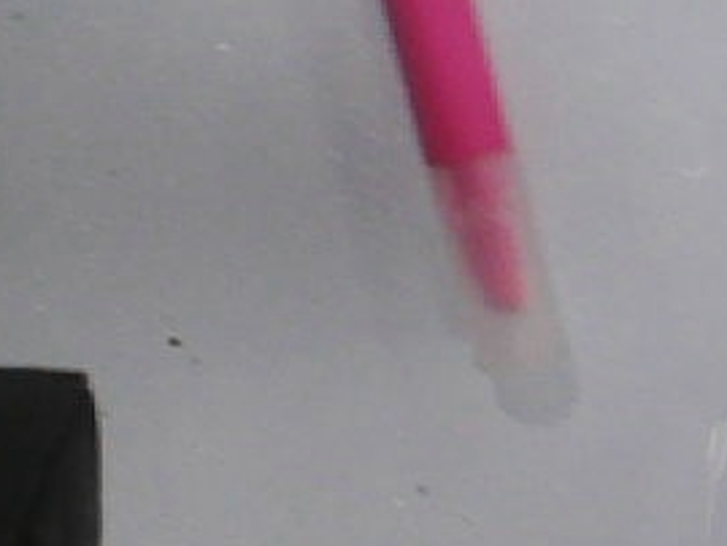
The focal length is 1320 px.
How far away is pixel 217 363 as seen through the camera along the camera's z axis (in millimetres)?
246

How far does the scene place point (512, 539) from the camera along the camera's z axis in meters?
0.238

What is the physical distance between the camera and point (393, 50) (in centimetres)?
23.5

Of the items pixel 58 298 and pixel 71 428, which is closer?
pixel 71 428

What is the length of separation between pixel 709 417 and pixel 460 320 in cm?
4.6

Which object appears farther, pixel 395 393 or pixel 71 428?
pixel 395 393

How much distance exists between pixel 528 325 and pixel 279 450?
51 mm

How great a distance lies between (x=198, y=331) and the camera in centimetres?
24.6

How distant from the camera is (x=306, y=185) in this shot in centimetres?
24.0

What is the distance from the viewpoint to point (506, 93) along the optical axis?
0.232m

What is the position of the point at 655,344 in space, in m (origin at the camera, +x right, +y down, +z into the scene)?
(0.051, 0.013, 0.230)

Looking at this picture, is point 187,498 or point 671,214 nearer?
point 671,214

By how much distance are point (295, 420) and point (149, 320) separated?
3.3cm

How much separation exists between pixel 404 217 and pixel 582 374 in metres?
0.042

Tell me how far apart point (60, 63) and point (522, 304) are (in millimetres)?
96

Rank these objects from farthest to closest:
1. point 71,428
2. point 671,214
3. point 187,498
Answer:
point 187,498 > point 671,214 > point 71,428

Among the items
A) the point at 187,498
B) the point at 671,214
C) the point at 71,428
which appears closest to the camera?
the point at 71,428

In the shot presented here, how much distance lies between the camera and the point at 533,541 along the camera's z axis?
9.35 inches

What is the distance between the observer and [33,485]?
9.6cm

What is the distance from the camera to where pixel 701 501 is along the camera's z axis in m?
0.231

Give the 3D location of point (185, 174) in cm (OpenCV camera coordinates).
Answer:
(-3.3, -1.8, 24.4)

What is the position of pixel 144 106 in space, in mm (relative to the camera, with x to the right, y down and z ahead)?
(-40, -31, 244)

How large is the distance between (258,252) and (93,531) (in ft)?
0.438
